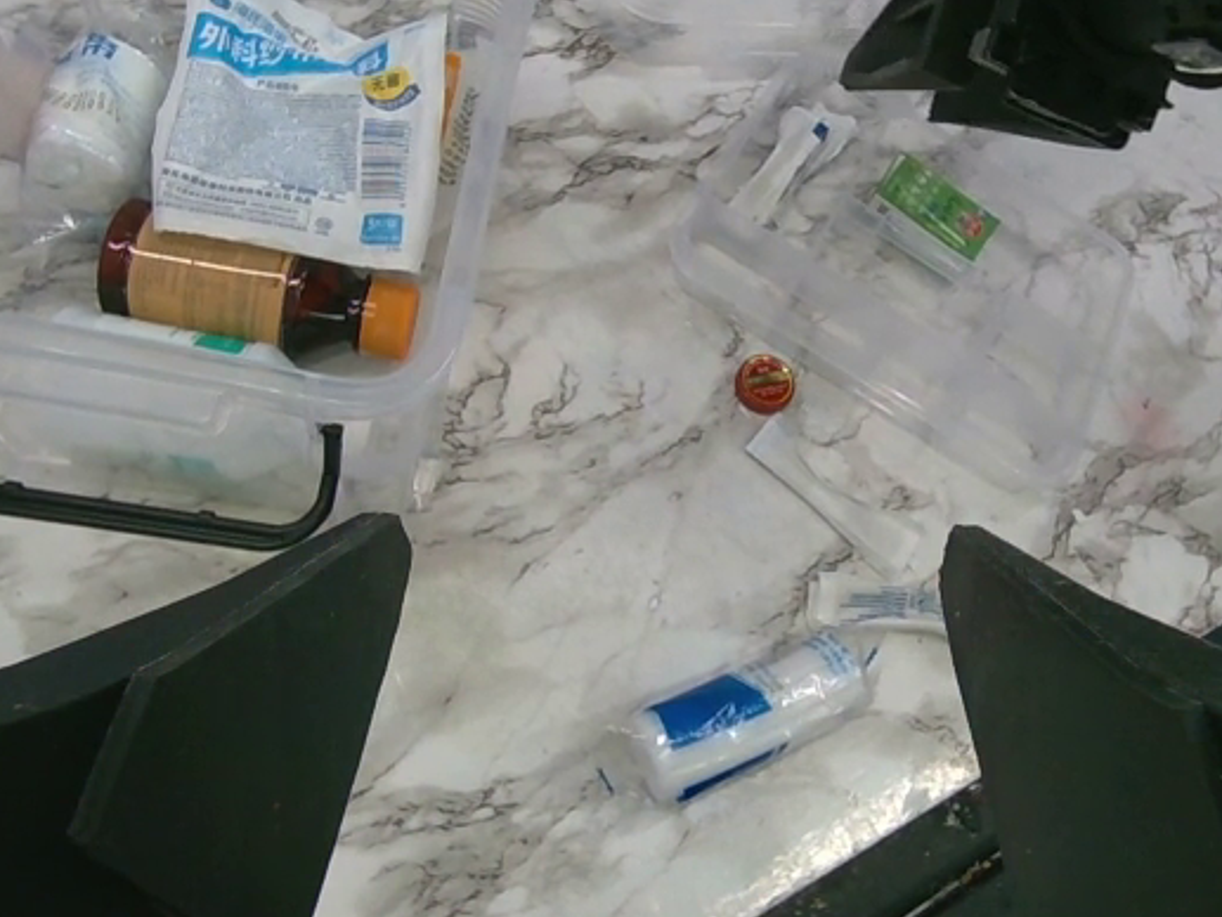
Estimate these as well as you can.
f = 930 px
Would lifting the brown bottle seen at column 202, row 284 straight up in the picture leave it on the left side of the image?
yes
If the photo were a map with north at the top, would the brown bottle seen at column 202, row 284 be south of the white packet seen at column 296, row 124?
yes
If only the left half of the picture were kept, would the white packet seen at column 296, row 124 be cropped out?
no
Say the brown bottle seen at column 202, row 284 is blown rightward. Does it drift toward the edge or the middle of the image?
the middle
